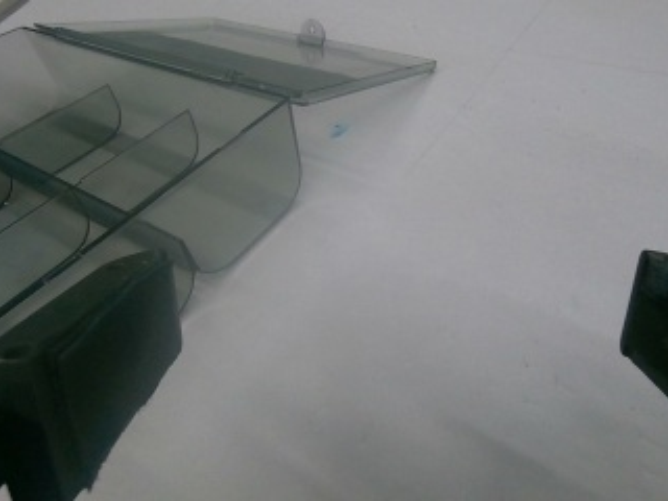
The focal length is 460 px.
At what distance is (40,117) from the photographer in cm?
26.7

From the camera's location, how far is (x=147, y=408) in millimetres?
136

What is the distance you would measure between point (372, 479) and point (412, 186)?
115 mm

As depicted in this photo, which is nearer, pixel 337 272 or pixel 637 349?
pixel 637 349

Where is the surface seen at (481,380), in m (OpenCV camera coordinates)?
(0.043, 0.038, 0.129)

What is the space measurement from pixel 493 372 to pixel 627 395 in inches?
1.43

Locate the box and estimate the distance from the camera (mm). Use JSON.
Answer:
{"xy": [243, 191], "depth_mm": 161}

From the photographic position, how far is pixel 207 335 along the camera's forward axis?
0.496ft

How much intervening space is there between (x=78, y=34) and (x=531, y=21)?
0.867ft

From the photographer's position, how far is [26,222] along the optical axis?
0.657 feet

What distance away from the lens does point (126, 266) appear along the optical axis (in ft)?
0.25

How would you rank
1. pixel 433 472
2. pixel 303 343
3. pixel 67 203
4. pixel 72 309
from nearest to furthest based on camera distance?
pixel 72 309 < pixel 433 472 < pixel 303 343 < pixel 67 203

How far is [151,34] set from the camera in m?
0.34

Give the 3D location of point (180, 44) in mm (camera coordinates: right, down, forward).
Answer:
(-106, -143, 321)

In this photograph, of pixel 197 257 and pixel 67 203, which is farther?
pixel 67 203

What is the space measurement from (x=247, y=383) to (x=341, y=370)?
1.12 inches

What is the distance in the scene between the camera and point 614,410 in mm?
118

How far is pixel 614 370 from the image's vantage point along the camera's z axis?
126 mm
